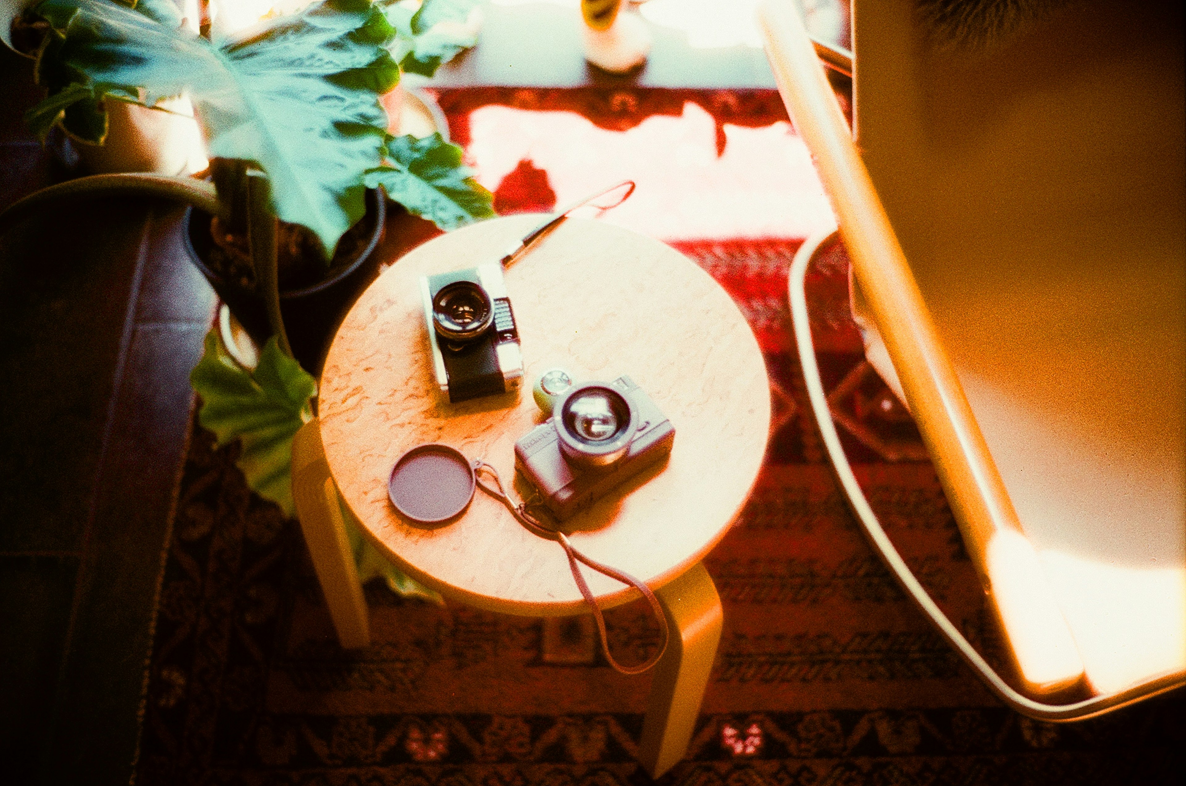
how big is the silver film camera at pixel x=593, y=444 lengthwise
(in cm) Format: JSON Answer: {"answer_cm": 11.2}
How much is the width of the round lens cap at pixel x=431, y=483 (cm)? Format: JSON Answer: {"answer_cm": 6.9}
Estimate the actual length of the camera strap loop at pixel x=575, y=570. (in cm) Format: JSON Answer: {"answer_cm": 20.6}
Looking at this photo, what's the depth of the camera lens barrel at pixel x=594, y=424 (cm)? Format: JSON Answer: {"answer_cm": 74.9}
